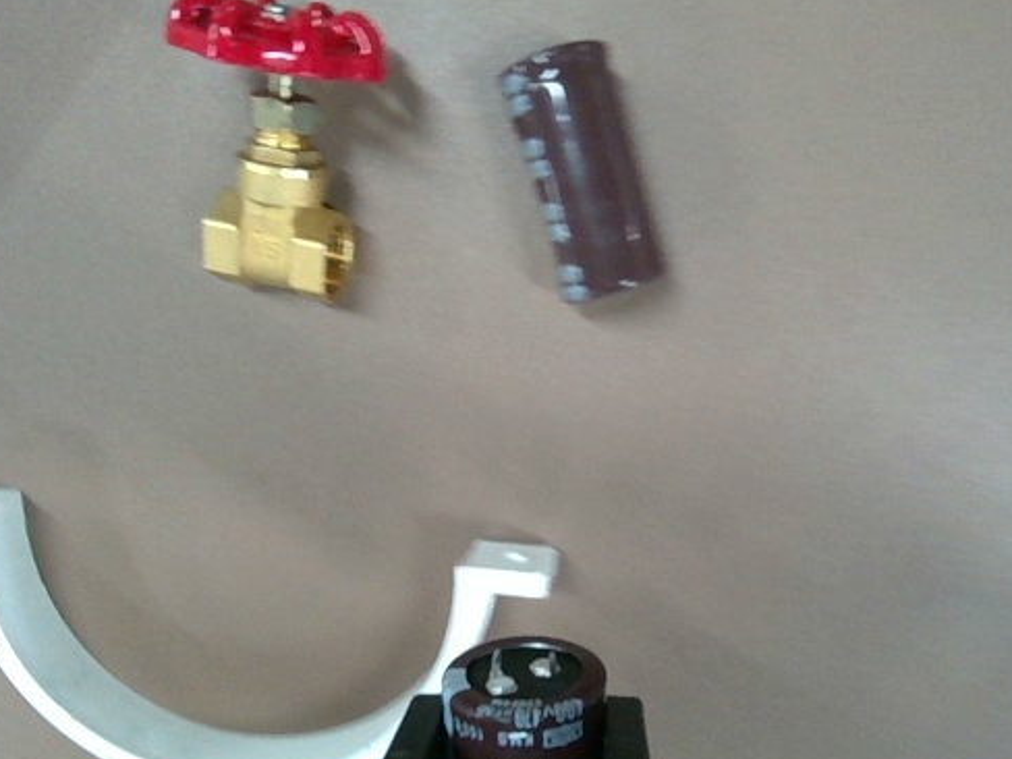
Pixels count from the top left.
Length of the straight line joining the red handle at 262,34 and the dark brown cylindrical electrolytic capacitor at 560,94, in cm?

7.1 cm

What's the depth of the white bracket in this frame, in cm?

26.4 cm

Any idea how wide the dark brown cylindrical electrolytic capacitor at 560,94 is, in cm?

2.6 cm

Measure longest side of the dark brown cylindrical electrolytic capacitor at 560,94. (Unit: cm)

6.2 cm

